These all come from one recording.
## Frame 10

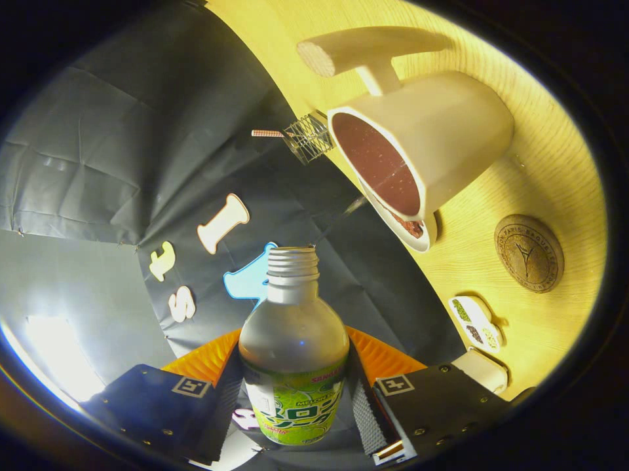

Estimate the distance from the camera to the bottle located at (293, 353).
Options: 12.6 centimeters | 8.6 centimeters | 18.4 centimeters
8.6 centimeters
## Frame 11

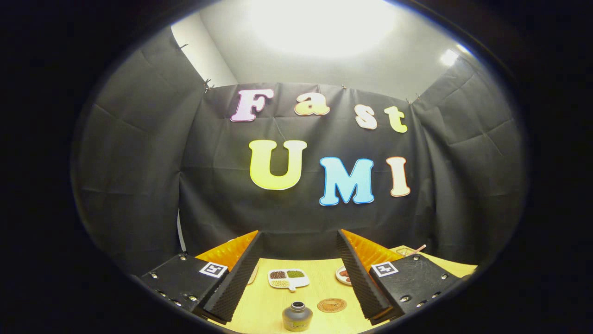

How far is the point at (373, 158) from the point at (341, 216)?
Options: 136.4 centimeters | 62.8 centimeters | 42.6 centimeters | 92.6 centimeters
42.6 centimeters
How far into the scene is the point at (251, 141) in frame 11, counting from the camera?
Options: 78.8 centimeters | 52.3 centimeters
78.8 centimeters
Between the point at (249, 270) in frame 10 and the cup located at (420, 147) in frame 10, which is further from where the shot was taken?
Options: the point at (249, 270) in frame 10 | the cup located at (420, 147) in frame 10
the point at (249, 270) in frame 10
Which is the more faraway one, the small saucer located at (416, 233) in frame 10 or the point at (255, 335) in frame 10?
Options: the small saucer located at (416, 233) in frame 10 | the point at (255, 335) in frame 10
the small saucer located at (416, 233) in frame 10
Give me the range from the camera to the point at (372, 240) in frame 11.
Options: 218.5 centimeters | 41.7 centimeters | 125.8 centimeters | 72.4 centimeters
72.4 centimeters
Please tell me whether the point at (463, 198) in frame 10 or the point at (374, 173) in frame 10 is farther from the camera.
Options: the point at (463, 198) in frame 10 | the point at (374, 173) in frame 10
the point at (463, 198) in frame 10
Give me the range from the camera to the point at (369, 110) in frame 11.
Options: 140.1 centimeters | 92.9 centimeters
92.9 centimeters
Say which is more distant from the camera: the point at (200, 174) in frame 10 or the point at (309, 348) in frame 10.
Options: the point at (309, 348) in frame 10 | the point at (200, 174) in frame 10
the point at (200, 174) in frame 10
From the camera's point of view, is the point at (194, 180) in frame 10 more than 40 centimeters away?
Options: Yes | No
Yes
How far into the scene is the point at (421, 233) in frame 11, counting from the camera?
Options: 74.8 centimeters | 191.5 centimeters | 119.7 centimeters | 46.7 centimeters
74.8 centimeters
